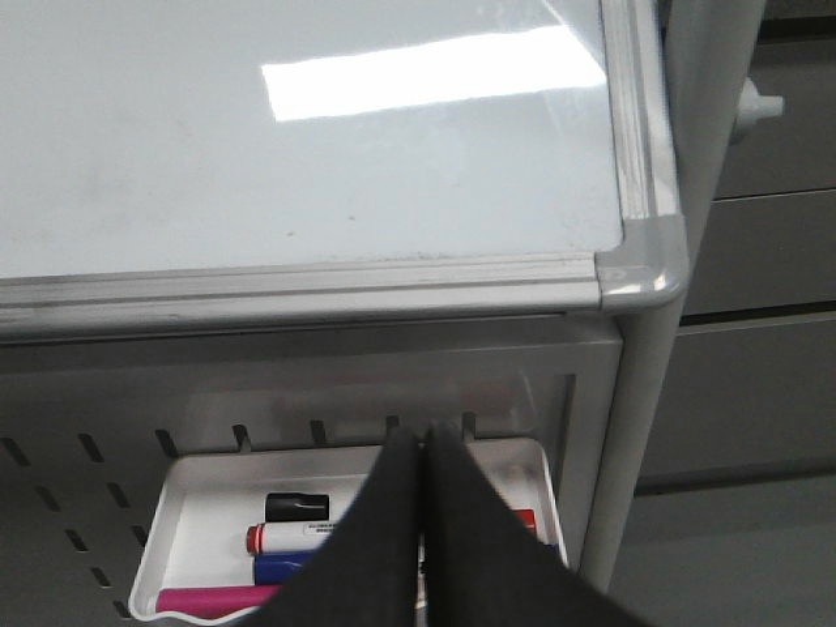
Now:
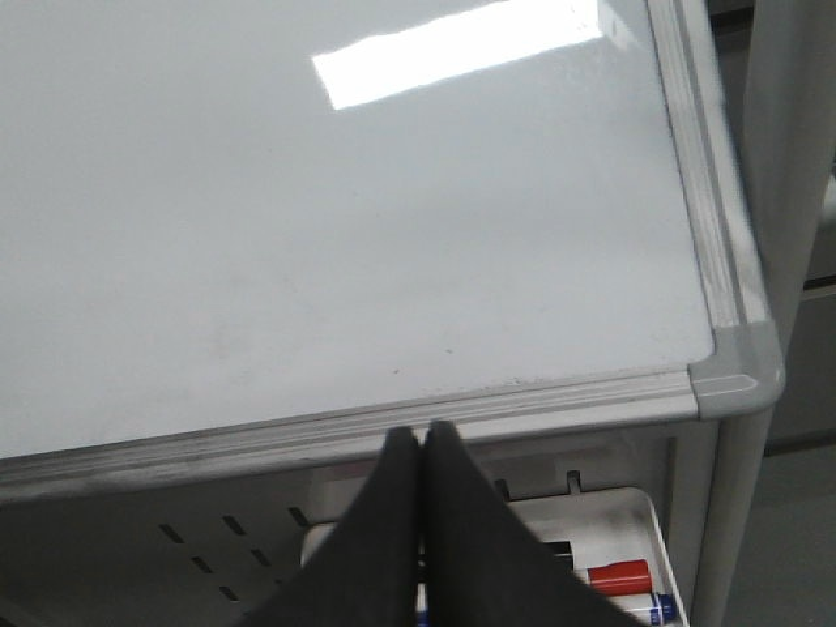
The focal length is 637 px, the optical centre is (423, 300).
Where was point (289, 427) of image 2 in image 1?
[161, 281]
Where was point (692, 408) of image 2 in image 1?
[595, 295]
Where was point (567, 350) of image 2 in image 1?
[476, 229]
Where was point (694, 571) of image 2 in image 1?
[582, 544]
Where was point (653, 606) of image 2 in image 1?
hidden
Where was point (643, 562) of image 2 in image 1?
[532, 513]
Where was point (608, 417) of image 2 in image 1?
[509, 298]
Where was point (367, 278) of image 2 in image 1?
[272, 135]
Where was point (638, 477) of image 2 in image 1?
[535, 426]
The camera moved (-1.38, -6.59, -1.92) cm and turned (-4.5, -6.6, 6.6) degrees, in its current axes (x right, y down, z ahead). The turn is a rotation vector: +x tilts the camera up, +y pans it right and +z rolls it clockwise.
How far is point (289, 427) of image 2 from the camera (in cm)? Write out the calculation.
Match in image 1: (161, 281)
Lens distortion: small
Corrected for the turn = (161, 281) rotated by (4.5, 6.6, -6.6) degrees = (239, 258)
Shift in y = 258 - 427 = -169 px
Pixels from centre = 258 - 300 = -42 px
Depth = (focal length * move down - pixels from centre * move ahead) / shift = (637 * (-6.59) - (-42) * (-1.92)) / (-169) = (-4197.83 - 80.64) / (-169) = -4278.47 / (-169) = 25.3 cm
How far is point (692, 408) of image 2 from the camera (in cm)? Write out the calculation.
Match in image 1: (595, 295)
Lens distortion: small
Corrected for the turn = (595, 295) rotated by (4.5, 6.6, -6.6) degrees = (673, 219)
Shift in y = 219 - 408 = -189 px
Pixels from centre = 219 - 300 = -81 px
Depth = (focal length * move down - pixels from centre * move ahead) / shift = (637 * (-6.59) - (-81) * (-1.92)) / (-189) = (-4197.83 - 155.52) / (-189) = -4353.35 / (-189) = 23.0 cm
